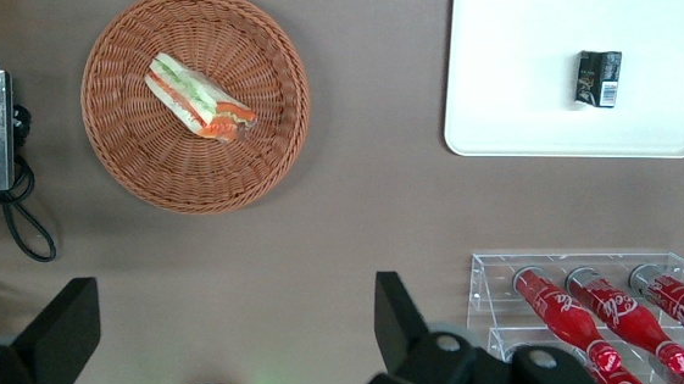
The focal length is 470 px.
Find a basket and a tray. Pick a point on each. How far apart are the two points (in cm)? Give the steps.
Basket: at (220, 34), depth ≈ 63.2 cm
Tray: at (526, 18), depth ≈ 64.3 cm
Gap in the image plane ≈ 41.6 cm
Depth gap = 64.3 − 63.2 = 1.1 cm
Straight-line distance = √(gap in the image plane² + depth gap²) = √(41.6² + 1.1²) = 41.6 cm
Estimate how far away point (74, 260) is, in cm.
69.4
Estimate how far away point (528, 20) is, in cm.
64.4
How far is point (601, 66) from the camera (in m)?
0.609
